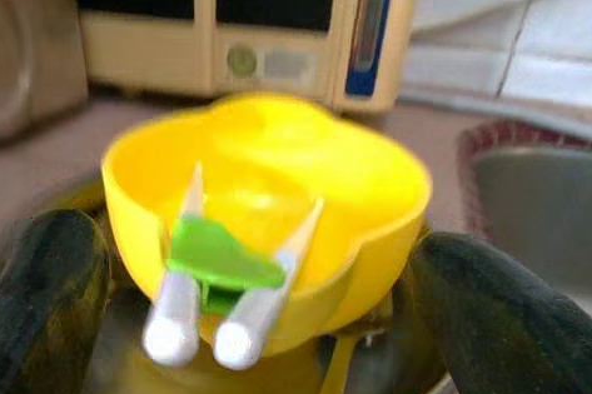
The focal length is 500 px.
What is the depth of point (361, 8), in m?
0.30
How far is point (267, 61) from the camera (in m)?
0.32
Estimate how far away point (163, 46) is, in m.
0.34
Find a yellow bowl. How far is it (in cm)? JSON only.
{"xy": [273, 151], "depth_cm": 22.8}
